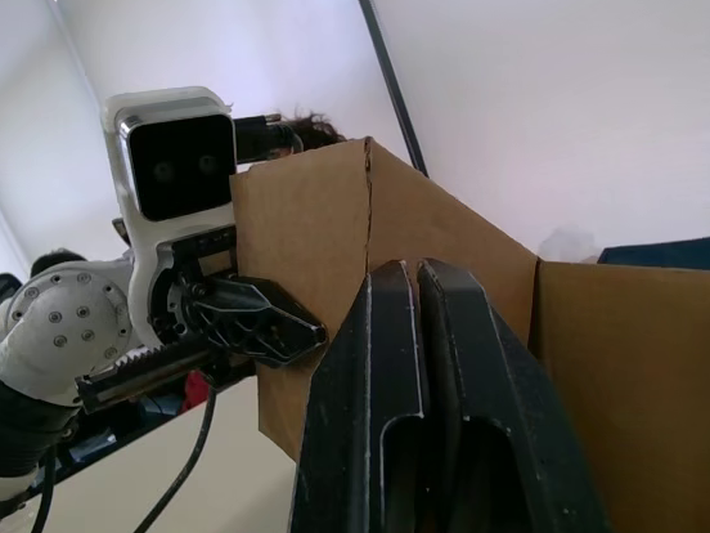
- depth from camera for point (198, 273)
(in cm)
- around 19.1cm
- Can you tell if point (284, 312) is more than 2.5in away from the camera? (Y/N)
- Y
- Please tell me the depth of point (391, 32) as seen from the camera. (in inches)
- around 37.9in
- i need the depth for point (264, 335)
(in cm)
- around 15.4cm
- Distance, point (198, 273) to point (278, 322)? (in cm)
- around 6.0cm
